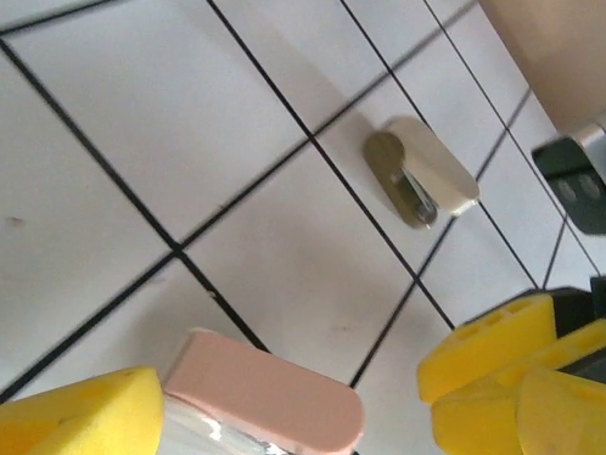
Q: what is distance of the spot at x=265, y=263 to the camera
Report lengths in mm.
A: The depth is 218 millimeters.
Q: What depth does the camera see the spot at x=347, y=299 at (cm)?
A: The camera is 23.9 centimeters from the spot at x=347, y=299.
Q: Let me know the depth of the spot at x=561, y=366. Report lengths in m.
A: I'd estimate 0.133 meters.
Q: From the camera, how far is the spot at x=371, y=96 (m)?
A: 0.298 meters from the camera.
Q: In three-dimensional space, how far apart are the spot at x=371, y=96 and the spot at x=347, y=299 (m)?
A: It comes to 0.133 meters.
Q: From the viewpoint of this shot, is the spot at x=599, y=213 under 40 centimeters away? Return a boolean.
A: True
